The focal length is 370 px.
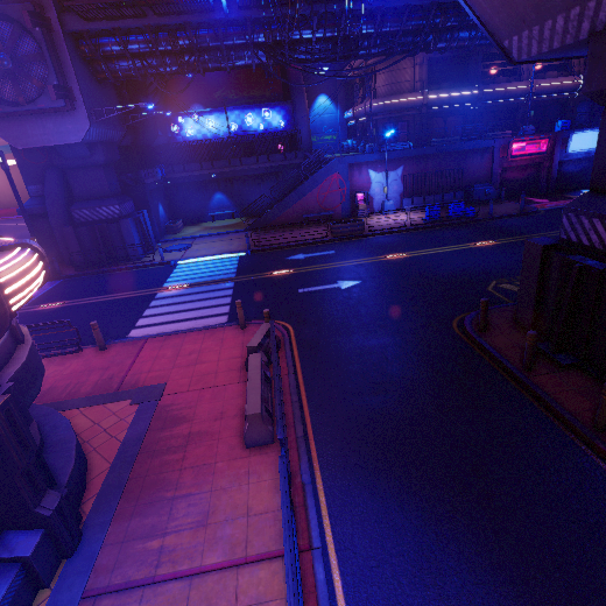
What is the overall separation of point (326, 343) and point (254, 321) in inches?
127

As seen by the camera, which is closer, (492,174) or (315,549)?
(315,549)

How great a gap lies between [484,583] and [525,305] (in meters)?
7.97

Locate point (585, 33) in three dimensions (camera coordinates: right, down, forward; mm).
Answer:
(6371, -6070, 8145)

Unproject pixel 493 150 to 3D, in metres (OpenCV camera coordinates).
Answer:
(15.42, -12.27, 29.49)

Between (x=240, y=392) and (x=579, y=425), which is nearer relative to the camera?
(x=579, y=425)

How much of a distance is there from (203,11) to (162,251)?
14173 mm

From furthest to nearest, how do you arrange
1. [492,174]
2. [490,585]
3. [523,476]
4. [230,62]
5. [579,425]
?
[492,174] → [230,62] → [579,425] → [523,476] → [490,585]

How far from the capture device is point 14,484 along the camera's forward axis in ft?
18.5

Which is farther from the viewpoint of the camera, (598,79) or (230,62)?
(230,62)

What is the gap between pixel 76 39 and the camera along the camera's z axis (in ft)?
64.6

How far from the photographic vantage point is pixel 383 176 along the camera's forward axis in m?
29.5

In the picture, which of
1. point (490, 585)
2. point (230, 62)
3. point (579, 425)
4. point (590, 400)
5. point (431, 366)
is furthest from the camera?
point (230, 62)

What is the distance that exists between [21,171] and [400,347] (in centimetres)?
2686

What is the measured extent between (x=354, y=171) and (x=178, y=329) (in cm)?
2046

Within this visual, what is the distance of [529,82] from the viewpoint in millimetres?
32596

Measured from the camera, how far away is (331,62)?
22.1 m

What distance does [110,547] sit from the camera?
6402 mm

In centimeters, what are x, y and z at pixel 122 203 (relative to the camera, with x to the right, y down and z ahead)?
(-1159, -644, 2460)

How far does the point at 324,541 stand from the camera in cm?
617

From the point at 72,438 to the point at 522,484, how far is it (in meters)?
8.96

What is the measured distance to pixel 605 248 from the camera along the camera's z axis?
334 inches

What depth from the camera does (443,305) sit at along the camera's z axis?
45.0ft
